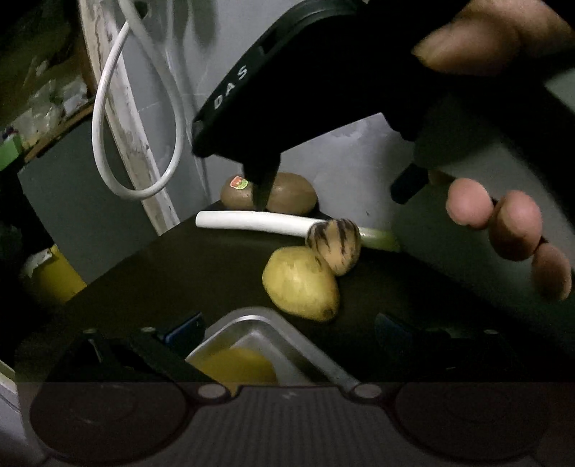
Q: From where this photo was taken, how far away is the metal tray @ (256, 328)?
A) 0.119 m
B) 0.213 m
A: B) 0.213 m
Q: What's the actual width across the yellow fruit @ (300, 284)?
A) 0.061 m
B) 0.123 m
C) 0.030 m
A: A) 0.061 m
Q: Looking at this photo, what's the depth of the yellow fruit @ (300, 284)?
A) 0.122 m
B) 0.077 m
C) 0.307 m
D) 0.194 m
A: D) 0.194 m
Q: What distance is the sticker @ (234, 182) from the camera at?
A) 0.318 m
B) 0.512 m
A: A) 0.318 m
